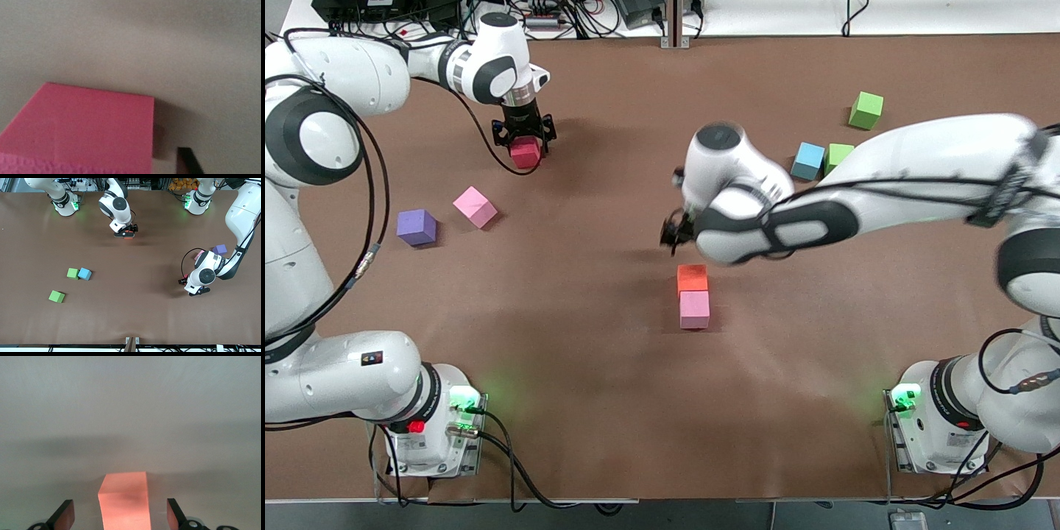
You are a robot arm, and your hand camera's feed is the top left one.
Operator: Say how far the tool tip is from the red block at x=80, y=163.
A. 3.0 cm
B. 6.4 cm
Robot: B. 6.4 cm
